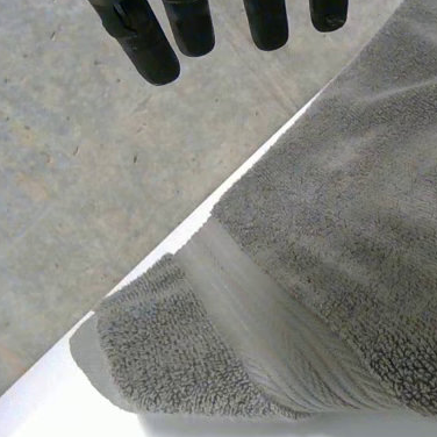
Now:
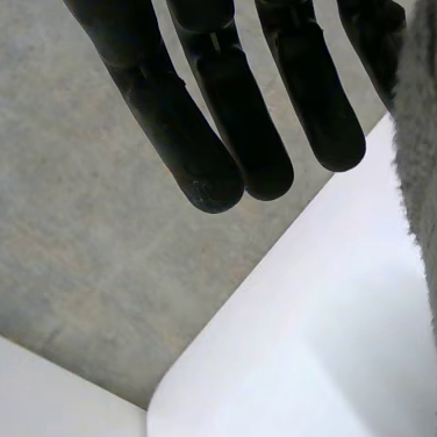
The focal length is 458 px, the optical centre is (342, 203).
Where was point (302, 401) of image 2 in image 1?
[96, 416]
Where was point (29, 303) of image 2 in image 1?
out of view
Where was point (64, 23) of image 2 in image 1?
out of view
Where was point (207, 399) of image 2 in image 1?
[20, 421]
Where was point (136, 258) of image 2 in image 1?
out of view
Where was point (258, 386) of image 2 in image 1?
[67, 404]
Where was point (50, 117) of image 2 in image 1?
out of view
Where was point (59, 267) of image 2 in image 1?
out of view
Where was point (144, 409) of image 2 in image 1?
out of view
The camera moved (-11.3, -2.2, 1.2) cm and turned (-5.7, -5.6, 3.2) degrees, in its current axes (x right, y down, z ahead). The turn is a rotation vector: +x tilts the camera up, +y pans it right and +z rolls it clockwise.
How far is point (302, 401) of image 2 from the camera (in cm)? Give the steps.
In image 1: (96, 416)
Lens distortion: small
Corrected for the turn = (96, 416) rotated by (5.7, 5.6, -3.2) degrees = (169, 366)
Disparity in x = 169 - 302 = -133 px
Pixels from centre = 169 - 342 = -173 px
Depth = (focal length · move right - pixels from centre · move ahead) / disparity = (458 · (-11.3) - (-173) · 1.2) / (-133) = (-5175.4 - (-207.6)) / (-133) = -4967.8 / (-133) = 37.4 cm
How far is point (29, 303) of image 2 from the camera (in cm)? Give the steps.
In image 1: out of view, so can't triangulate
Depth by eye ≈ 51.0 cm
